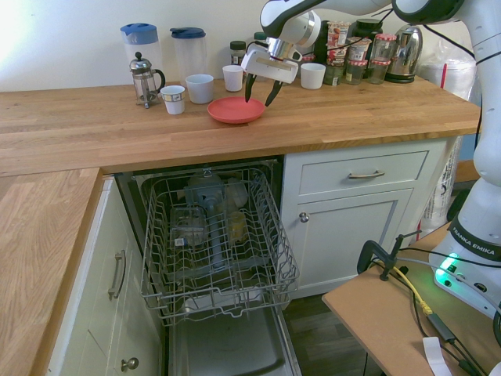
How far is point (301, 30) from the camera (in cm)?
83.5
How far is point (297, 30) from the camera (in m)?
0.829
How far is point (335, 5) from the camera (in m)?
0.695
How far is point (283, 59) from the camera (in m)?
0.997
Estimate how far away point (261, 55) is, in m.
0.957
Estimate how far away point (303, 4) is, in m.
0.723
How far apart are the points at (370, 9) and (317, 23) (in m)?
0.194
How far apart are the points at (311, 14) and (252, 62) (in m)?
0.218
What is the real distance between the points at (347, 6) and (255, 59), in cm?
33.9
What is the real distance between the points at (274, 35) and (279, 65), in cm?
17.9
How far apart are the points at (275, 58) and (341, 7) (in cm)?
30.2
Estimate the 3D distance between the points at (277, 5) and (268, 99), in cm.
34.5
